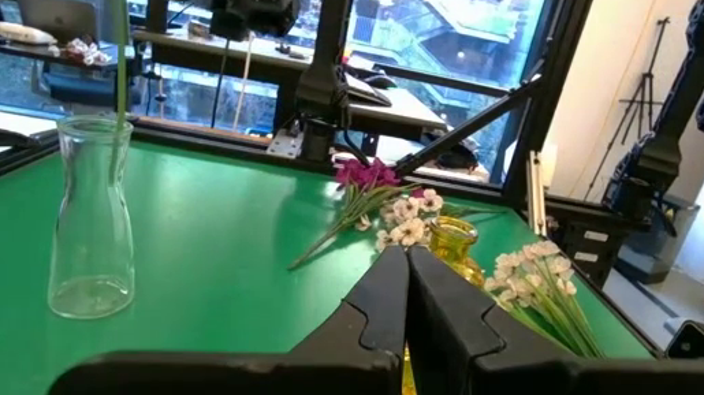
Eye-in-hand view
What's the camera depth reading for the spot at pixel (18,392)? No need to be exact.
28 cm
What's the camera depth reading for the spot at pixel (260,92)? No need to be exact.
126 cm
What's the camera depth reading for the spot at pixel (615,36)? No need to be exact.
316 cm
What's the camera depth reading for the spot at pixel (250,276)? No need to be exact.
45 cm
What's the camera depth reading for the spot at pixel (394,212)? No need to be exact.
62 cm
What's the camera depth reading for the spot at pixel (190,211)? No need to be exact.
56 cm
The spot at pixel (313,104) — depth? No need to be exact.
73 cm
